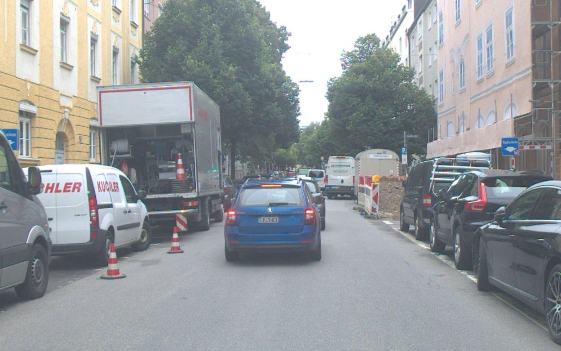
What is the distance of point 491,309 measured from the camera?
8445 mm

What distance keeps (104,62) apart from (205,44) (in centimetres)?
496

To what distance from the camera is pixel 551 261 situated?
23.5 feet

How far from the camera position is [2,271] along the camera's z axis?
8276mm

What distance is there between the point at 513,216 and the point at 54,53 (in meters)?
23.2

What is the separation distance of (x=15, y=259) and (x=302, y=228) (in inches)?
198

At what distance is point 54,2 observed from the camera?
2832cm

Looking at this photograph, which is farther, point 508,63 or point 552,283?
point 508,63

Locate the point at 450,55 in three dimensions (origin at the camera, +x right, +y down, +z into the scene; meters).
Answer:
(9.73, -6.52, 41.02)

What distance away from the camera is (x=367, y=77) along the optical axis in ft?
179

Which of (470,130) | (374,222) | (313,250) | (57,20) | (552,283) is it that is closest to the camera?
(552,283)

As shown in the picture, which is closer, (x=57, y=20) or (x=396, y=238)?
(x=396, y=238)

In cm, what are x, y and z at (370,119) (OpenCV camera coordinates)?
(643, -380, 5137)

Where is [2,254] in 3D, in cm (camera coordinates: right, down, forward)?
(-311, 84, 825)

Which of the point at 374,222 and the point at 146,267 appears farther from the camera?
the point at 374,222

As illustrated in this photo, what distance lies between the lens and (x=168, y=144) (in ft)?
70.0

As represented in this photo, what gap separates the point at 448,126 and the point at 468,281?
1286 inches

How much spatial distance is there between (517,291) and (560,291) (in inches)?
85.3

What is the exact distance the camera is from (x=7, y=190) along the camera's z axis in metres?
8.66

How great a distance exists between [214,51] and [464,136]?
13.1 m

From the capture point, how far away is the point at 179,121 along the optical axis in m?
19.1

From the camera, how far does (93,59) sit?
34269 millimetres

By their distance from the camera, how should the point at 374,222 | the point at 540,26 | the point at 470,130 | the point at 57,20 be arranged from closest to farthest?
1. the point at 374,222
2. the point at 540,26
3. the point at 57,20
4. the point at 470,130
